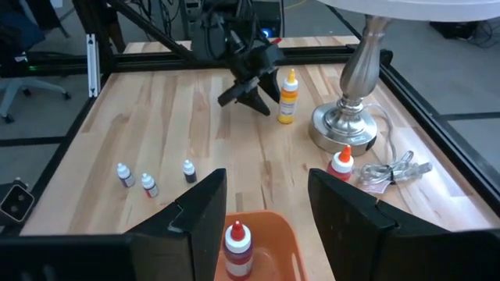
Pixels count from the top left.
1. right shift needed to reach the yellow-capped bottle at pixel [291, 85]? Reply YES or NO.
YES.
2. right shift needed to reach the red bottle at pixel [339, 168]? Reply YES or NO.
YES.
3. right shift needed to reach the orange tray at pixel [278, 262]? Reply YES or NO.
YES.
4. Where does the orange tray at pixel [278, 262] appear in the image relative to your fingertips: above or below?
Below.
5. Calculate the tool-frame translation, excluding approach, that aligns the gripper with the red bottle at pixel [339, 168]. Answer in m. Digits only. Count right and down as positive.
(0.112, 0.104)
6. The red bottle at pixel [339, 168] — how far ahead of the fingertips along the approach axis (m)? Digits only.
0.214
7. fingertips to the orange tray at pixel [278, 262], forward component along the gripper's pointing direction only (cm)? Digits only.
15.7
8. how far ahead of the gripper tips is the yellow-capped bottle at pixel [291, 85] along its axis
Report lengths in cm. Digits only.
39.2
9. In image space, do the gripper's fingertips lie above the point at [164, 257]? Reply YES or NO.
YES.
